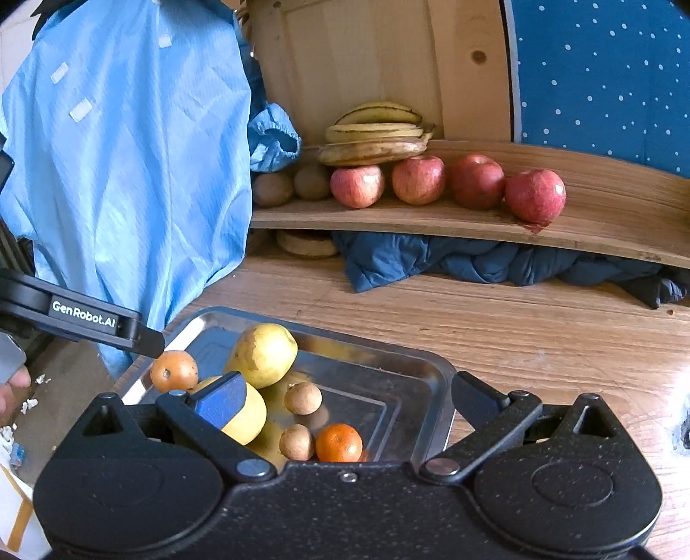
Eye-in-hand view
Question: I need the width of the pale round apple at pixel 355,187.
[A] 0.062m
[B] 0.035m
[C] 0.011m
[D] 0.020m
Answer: A

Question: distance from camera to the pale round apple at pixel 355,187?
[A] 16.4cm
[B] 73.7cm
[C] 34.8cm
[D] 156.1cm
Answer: C

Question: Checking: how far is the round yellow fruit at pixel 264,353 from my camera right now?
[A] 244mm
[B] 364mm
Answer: A

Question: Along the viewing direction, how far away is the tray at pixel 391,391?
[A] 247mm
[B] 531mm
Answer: A

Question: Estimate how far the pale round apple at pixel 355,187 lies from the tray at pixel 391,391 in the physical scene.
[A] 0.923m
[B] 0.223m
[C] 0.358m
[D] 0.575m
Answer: B

